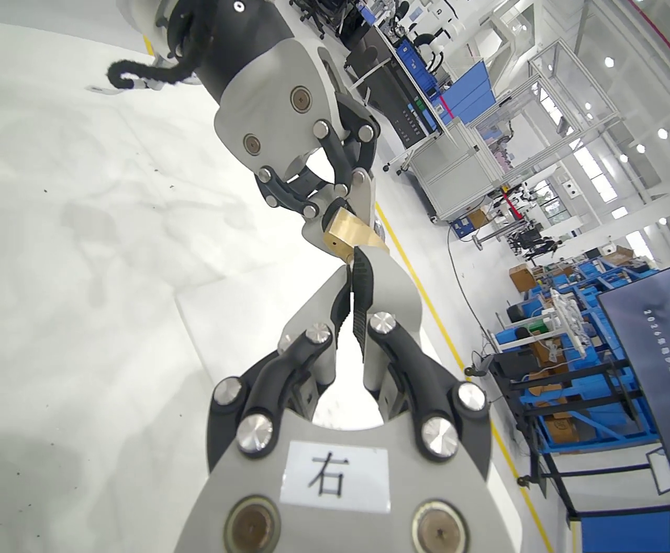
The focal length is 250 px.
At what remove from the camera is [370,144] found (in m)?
0.137

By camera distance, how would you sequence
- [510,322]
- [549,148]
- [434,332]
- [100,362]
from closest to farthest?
[100,362], [434,332], [549,148], [510,322]

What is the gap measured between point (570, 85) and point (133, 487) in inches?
155.02

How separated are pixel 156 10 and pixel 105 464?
0.903 ft

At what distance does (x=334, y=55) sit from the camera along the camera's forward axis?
3.576m

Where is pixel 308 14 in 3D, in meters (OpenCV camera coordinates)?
(-0.400, -3.702, 3.472)

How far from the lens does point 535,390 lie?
6.709ft

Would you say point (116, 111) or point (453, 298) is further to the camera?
point (453, 298)

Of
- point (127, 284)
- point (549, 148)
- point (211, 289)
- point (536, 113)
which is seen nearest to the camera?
point (127, 284)

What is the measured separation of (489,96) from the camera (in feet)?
18.379

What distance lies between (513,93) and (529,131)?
46.2cm

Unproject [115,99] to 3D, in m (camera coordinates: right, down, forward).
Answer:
(-0.260, -0.195, 0.270)

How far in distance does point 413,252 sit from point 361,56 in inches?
116.99

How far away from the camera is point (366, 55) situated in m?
3.298

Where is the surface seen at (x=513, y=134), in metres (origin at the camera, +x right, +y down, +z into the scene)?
(1.899, -1.382, 2.552)

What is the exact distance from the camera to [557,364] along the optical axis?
2067 millimetres

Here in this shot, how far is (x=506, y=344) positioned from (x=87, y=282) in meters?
3.102

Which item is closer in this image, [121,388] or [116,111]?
[121,388]

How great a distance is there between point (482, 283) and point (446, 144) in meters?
1.820

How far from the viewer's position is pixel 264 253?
0.316m

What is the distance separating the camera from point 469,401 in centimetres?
6.7

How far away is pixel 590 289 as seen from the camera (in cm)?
348.1

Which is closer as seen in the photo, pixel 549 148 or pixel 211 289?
pixel 211 289
